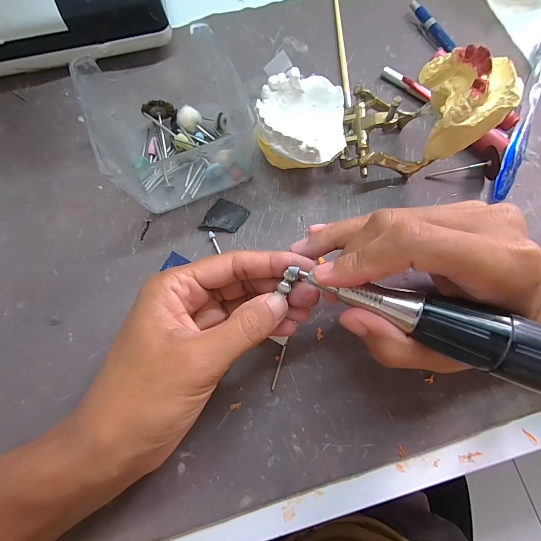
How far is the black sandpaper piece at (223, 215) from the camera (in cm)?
22.2
